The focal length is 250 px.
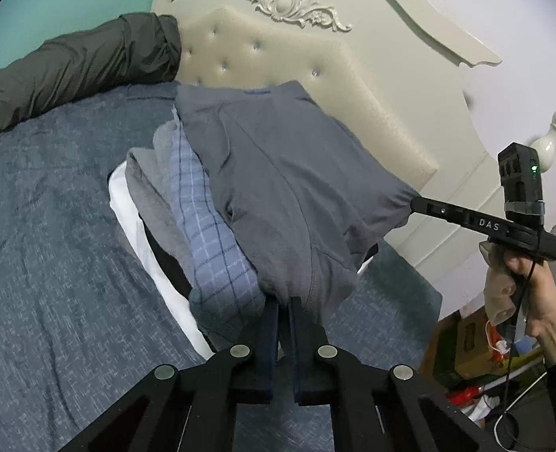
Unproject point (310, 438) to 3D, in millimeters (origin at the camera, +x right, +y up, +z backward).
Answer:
(42, -280, -231)

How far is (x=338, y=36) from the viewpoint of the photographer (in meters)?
0.420

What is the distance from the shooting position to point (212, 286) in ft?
0.364

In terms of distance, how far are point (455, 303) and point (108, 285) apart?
2.878ft

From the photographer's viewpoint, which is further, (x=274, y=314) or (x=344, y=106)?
(x=344, y=106)

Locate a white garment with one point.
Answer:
(130,209)

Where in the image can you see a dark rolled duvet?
(66,65)

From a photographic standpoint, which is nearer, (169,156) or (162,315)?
(169,156)

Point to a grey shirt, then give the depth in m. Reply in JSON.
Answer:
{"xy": [281, 173], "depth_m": 0.168}

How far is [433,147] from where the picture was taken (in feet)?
1.390

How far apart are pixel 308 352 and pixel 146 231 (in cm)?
25.3

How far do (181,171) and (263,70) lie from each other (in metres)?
0.543

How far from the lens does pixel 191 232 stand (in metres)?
0.125

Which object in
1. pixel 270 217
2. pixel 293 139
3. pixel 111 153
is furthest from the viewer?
pixel 111 153

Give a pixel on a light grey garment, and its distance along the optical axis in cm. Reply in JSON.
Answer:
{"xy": [153, 201], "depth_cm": 20.9}

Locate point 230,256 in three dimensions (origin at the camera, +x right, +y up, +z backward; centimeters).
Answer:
(-2.3, -1.5, -11.7)

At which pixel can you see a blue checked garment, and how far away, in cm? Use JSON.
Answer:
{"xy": [217, 252], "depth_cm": 11.7}

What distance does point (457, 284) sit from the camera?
57.2cm

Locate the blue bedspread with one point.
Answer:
(42, 264)

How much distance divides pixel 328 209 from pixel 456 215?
14.5cm

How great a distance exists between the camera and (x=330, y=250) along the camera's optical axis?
14.9 cm

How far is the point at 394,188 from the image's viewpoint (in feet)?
0.761

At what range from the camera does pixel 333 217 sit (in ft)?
0.534
